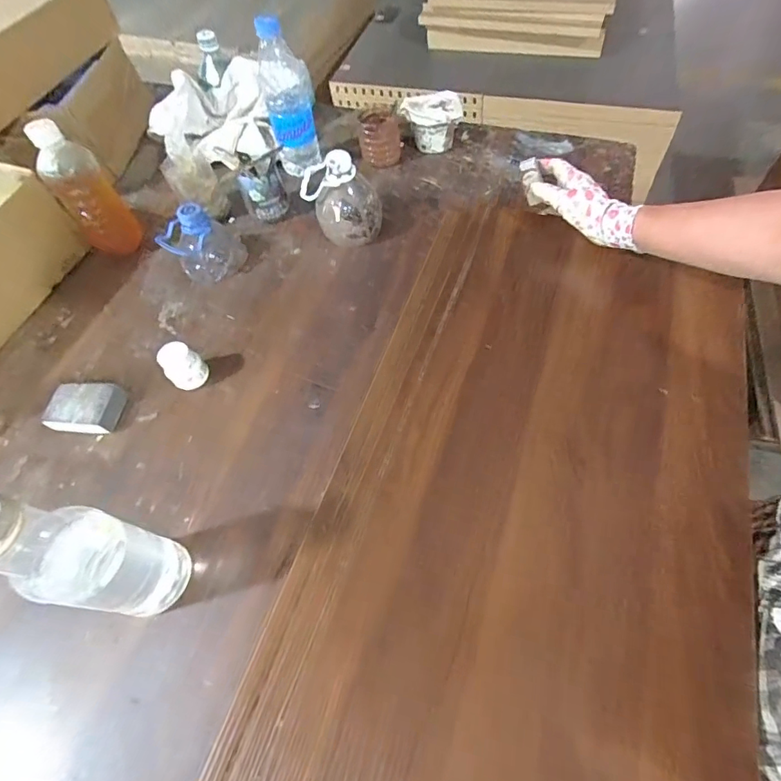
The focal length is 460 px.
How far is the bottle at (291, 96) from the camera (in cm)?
70.0
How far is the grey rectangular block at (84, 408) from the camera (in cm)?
51.9
